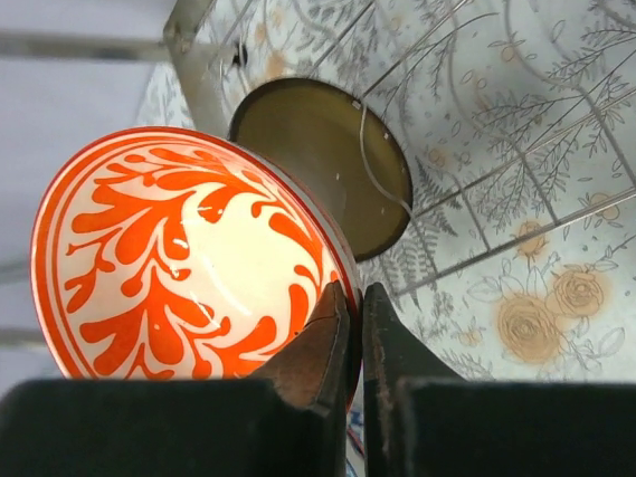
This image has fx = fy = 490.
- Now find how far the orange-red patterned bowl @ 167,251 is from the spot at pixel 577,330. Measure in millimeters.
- 219 mm
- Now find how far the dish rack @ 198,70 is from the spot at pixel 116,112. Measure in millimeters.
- 302 mm
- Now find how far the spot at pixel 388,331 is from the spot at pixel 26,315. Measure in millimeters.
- 947 mm
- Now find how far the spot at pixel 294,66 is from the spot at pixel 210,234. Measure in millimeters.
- 271 mm
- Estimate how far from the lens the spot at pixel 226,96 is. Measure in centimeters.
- 50.5 cm
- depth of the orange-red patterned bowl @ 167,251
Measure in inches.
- 7.3 in
